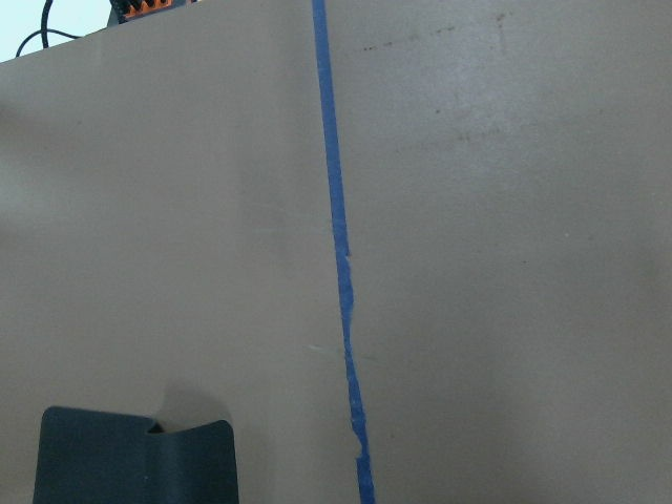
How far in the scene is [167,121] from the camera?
39.1cm

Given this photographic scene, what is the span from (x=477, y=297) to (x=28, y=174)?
1.266 ft

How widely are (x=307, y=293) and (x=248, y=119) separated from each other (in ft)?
0.466

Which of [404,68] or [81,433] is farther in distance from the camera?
[81,433]

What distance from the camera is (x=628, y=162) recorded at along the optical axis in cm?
30.0

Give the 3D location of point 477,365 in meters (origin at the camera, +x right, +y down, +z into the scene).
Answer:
(0.088, 0.073, 0.307)

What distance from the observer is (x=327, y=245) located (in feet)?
1.123

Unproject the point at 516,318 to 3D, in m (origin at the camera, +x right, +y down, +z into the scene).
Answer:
(0.112, 0.043, 0.305)

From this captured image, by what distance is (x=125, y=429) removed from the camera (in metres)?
0.363

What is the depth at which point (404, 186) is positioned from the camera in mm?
334

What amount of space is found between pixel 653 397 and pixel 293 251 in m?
0.241

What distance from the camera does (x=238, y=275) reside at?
357 millimetres

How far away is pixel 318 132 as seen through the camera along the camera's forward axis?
1.166ft

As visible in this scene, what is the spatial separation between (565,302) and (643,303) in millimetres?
43

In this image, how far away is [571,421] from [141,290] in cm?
31.3

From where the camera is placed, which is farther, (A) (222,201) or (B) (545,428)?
(A) (222,201)

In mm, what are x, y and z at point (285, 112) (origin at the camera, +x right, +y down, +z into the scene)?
(-39, -103, 365)

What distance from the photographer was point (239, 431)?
341 millimetres

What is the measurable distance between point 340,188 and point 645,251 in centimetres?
19.6

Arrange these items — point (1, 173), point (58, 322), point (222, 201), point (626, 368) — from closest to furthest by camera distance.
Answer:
point (626, 368) → point (222, 201) → point (58, 322) → point (1, 173)

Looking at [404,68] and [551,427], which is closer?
[551,427]

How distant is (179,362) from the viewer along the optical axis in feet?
1.182

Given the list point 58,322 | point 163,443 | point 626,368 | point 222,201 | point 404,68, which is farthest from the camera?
point 58,322
